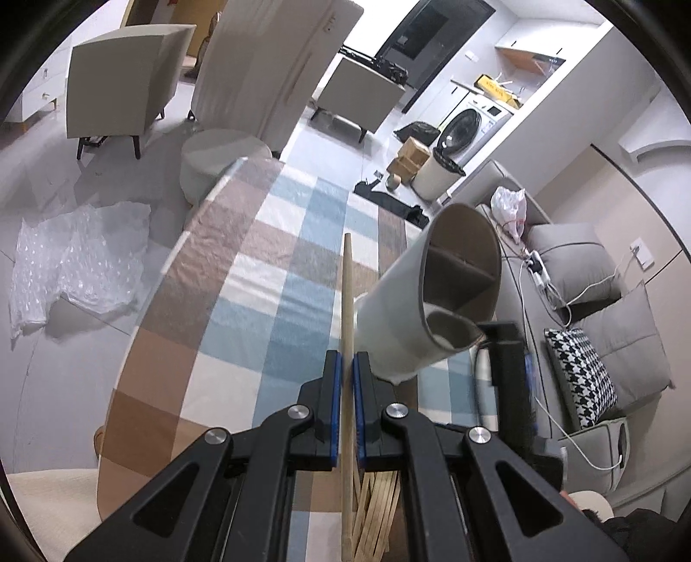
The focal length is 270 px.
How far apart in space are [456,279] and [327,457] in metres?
0.192

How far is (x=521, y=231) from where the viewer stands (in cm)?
93.5

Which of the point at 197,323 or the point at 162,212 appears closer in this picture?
the point at 197,323

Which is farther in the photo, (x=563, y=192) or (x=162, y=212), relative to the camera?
(x=563, y=192)

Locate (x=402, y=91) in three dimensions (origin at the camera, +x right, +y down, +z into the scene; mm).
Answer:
(327, -1166, 1175)

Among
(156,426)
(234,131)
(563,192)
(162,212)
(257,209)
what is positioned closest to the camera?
(156,426)

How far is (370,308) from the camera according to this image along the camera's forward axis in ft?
0.717

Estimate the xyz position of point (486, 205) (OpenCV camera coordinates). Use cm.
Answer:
(58.1, -36.8, 95.0)

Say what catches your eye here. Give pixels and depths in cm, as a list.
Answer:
- holder [415,303]: 17.0 cm
- table [242,277]: 26.1 cm

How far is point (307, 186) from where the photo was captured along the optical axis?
0.397 m

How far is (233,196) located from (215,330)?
7.34 inches

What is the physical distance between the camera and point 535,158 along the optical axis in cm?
121.0

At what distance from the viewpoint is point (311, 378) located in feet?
0.800

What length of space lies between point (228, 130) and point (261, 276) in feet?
2.210

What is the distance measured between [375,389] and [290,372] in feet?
0.543

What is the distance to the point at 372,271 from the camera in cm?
36.8

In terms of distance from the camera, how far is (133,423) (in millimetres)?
140

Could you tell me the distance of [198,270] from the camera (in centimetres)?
23.7
